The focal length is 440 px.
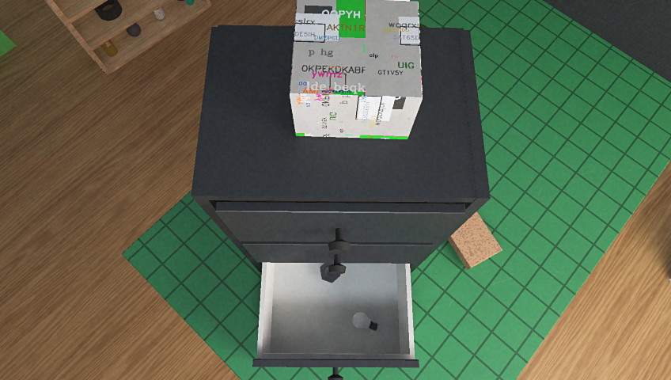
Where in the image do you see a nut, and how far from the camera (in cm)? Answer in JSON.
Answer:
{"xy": [325, 276], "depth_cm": 88.6}

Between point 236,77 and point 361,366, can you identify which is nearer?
point 236,77

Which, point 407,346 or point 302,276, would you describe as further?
point 302,276

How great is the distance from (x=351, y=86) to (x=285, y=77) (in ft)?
0.431

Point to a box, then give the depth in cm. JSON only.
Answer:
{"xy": [356, 68], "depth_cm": 42.0}

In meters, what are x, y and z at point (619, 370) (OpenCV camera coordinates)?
(1.099, 0.695, 1.706)

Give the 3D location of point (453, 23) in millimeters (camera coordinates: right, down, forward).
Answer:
(308, -434, 1151)

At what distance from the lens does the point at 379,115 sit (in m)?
0.442

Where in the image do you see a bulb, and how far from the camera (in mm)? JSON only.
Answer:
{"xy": [364, 321], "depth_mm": 850}

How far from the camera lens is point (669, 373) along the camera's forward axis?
1.704m

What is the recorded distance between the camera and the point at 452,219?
19.82 inches

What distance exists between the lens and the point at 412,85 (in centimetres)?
41.4

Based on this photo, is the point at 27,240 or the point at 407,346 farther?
the point at 27,240

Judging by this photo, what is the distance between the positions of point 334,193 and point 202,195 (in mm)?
139

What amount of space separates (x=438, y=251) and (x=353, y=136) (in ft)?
1.756

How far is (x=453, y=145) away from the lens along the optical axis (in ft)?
1.605

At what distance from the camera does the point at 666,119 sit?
41.82 inches

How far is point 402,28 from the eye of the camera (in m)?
0.437

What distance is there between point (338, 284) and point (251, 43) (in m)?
0.533

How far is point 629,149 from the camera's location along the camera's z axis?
3.391 feet
